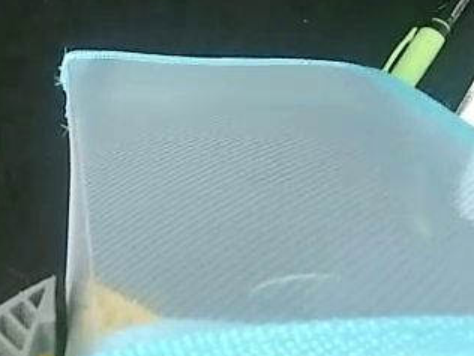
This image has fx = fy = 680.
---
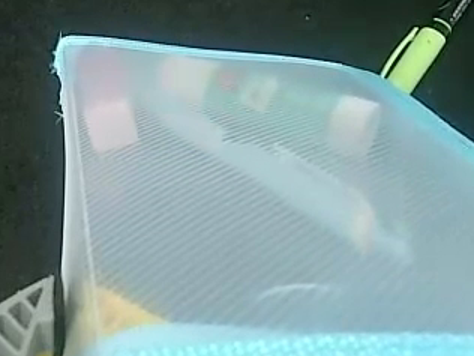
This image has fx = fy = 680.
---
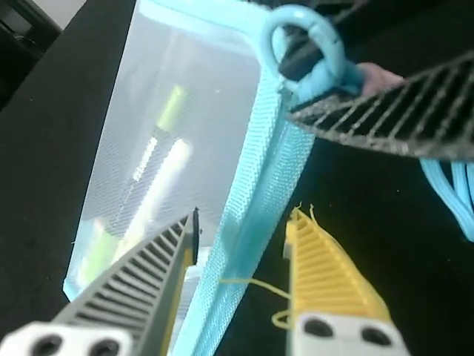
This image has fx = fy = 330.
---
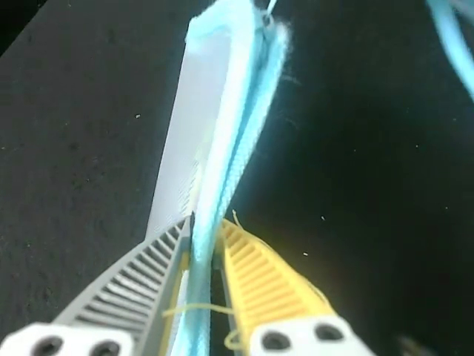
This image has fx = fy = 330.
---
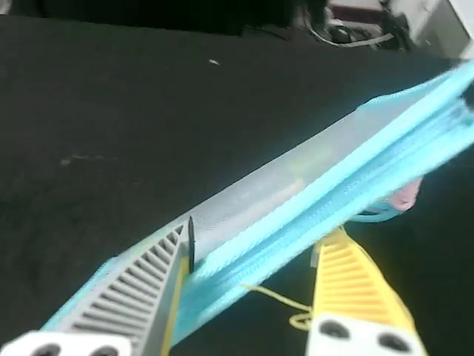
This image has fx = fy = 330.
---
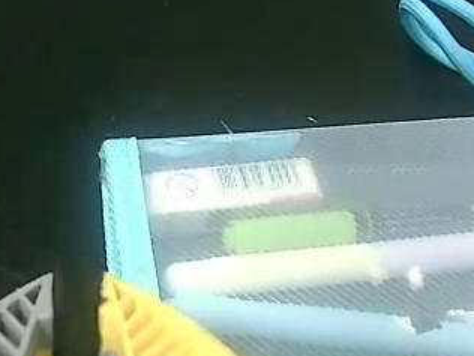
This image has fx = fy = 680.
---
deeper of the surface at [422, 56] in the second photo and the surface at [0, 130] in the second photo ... The surface at [422, 56] in the second photo.
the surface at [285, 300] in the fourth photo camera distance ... 0.089 meters.
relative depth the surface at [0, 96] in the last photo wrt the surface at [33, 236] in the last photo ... 0.039 meters.
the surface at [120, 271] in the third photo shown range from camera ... 0.095 meters.
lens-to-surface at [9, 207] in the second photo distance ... 0.308 meters.
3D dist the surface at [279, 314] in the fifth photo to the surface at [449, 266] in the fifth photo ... 0.168 meters.
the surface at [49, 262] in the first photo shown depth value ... 0.307 meters.
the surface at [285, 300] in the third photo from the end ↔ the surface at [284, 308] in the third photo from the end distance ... 0.003 meters.
